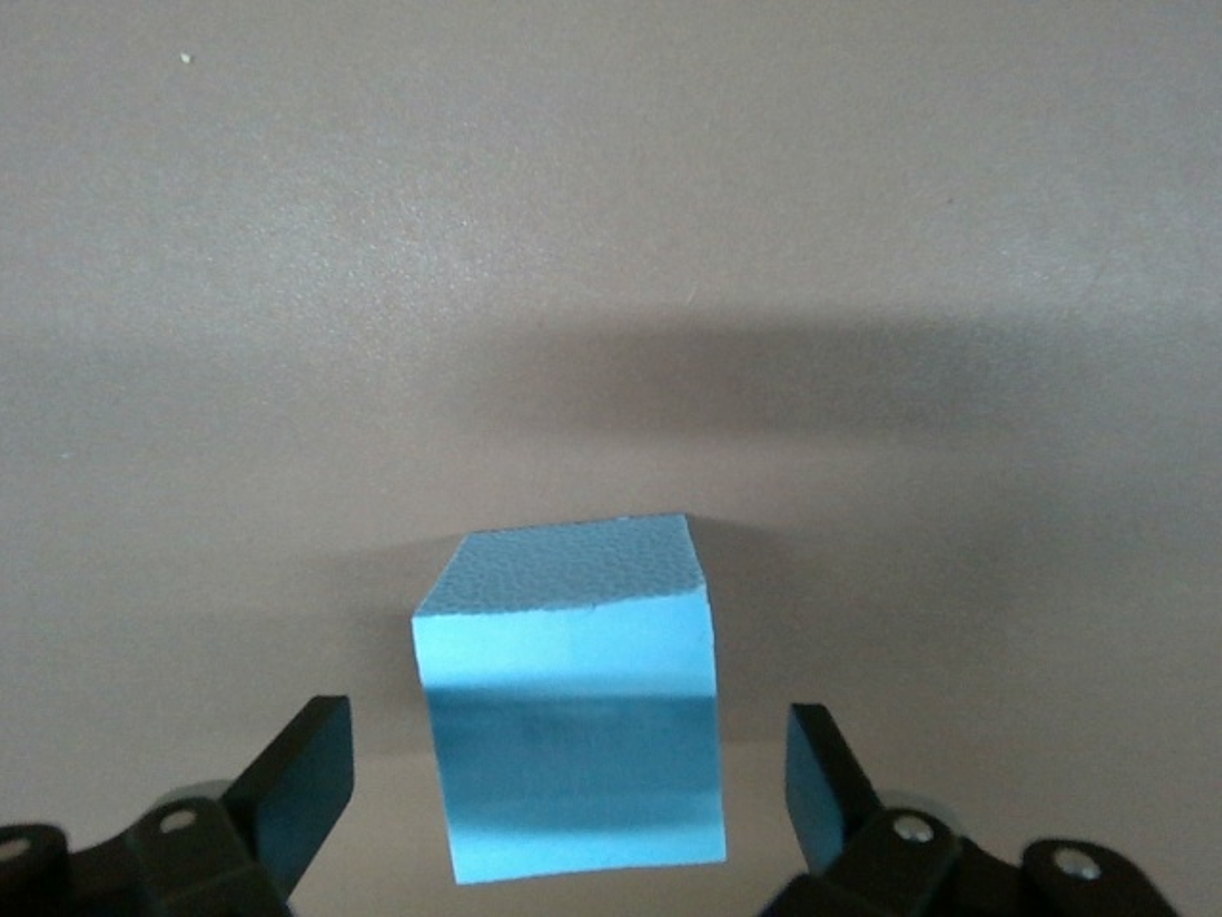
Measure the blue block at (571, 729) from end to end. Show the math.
Actual size ≈ 7.8 cm
Endpoints: (553, 526), (584, 870)
Size in the image = √((584 - 553)² + (870 - 526)²) = 345 px
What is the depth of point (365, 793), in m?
0.211
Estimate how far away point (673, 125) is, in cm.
18.0
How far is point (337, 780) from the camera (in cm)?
14.4
